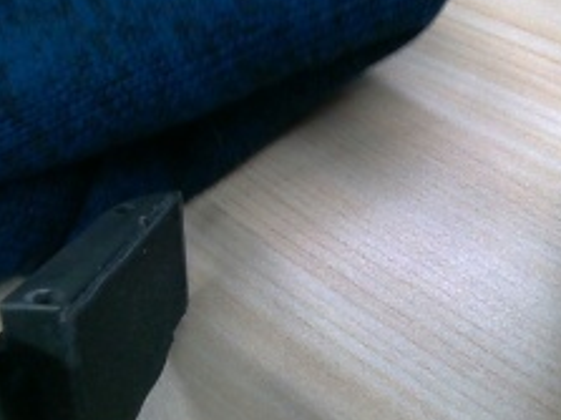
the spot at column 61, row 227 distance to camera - 10.1 cm
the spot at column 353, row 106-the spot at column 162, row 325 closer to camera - the spot at column 162, row 325
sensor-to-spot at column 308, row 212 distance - 11.4 cm
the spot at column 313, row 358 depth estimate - 10.1 cm
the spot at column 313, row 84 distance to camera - 12.2 cm
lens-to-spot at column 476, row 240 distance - 10.7 cm
